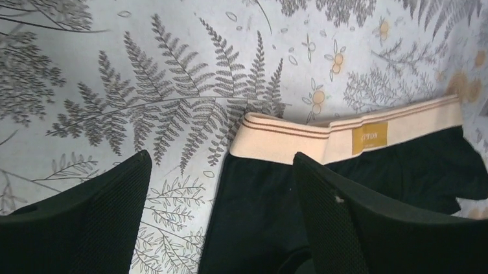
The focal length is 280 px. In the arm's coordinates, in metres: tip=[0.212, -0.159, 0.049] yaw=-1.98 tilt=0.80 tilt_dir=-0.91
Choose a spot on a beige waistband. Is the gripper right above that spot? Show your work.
Beige waistband: pixel (270, 139)
Spot straight below the gripper: (194, 138)
Gap right in the picture ≈ 0.051 m
Gap up in the picture ≈ -0.003 m
Picture right, in the arm's axes = (cos(yaw), sin(yaw)) = (cos(-1.98), sin(-1.98)) = (-0.398, -0.917)
Picture up, in the arm's axes = (-sin(yaw), cos(yaw)) = (0.917, -0.398)
Move = gap right · picture right + gap up · picture up = 0.051 · (-0.398, -0.917) + (-0.003) · (0.917, -0.398) = (-0.023, -0.046) m
Target = tip + move = (0.212, -0.159) + (-0.023, -0.046) = (0.189, -0.205) m
Length of the move = √((-0.023)² + (-0.046)²) = 0.051 m
Lined up (within 0.02 m)? 0.051 ≥ 0.02, so no
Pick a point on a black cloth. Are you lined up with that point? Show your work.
Black cloth: pixel (426, 170)
Spot straight below the gripper: (194, 138)
Gap right in the picture ≈ 0.249 m
Gap up in the picture ≈ -0.057 m
Picture right, in the arm's axes = (cos(yaw), sin(yaw)) = (cos(-1.98), sin(-1.98)) = (-0.398, -0.917)
Picture up, in the arm's axes = (-sin(yaw), cos(yaw)) = (0.917, -0.398)
Move = gap right · picture right + gap up · picture up = 0.249 · (-0.398, -0.917) + (-0.057) · (0.917, -0.398) = (-0.151, -0.206) m
Target = tip + move = (0.212, -0.159) + (-0.151, -0.206) = (0.061, -0.365) m
Length of the move = √((-0.151)² + (-0.206)²) = 0.255 m
Lined up (within 0.02 m)? 0.255 ≥ 0.02, so no
